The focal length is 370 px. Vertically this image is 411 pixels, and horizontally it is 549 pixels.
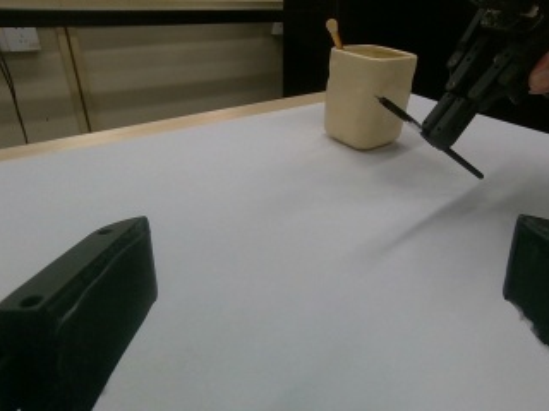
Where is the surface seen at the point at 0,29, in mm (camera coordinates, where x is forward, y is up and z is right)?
(1157, 531, -824)

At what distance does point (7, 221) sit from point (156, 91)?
1.392 metres

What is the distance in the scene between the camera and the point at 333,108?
0.458m

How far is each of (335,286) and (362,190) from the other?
144 mm

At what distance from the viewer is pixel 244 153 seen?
43.8 cm

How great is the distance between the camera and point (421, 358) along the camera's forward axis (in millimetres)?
209

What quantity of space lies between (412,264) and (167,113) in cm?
155.7

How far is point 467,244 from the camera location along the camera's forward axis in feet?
0.994

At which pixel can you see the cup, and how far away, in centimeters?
(366, 96), 41.8 centimeters

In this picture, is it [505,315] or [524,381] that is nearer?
[524,381]

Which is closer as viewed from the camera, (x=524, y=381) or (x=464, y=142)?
(x=524, y=381)

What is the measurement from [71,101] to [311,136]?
4.026ft

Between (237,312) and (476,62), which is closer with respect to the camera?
(237,312)

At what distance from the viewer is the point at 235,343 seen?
0.215 meters

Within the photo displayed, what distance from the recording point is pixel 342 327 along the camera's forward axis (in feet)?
0.743

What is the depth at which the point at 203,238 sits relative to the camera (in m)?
0.297

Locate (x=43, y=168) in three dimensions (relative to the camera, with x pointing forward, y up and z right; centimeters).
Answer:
(38.5, 3.7, -23.3)

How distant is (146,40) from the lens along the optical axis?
4.803ft
